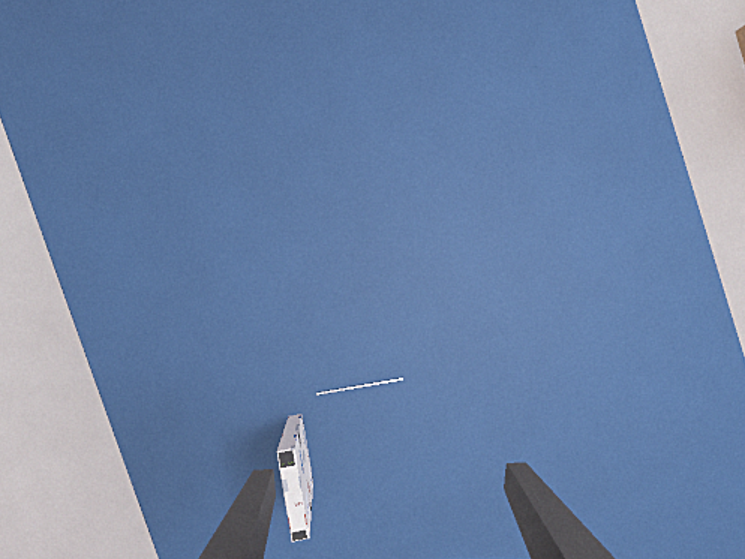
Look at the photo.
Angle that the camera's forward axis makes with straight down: 7 deg
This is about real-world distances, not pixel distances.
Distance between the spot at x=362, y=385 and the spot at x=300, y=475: 4.4 inches
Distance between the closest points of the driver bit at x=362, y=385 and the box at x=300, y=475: 0.8 inches
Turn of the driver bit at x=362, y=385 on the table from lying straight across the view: 9 deg
